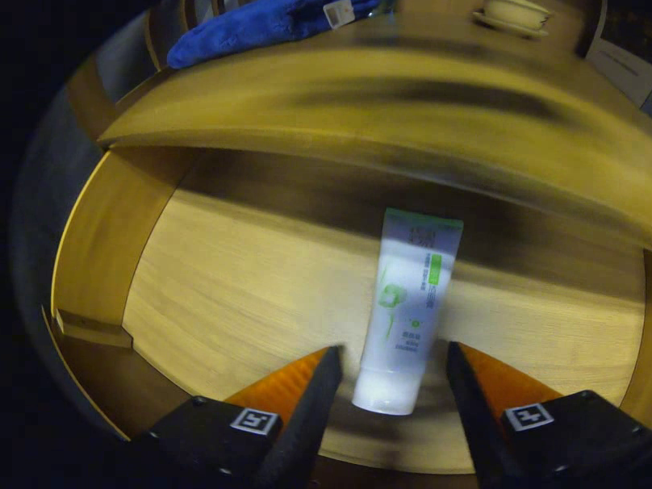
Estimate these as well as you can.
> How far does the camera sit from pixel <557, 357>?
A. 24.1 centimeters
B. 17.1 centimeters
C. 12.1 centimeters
C
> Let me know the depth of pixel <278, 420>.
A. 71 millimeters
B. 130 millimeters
A
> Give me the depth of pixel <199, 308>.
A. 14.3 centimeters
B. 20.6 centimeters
B
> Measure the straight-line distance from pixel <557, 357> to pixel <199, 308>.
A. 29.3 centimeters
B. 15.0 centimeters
A
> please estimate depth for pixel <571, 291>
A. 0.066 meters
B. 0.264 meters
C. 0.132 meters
C
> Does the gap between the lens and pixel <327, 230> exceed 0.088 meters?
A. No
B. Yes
B
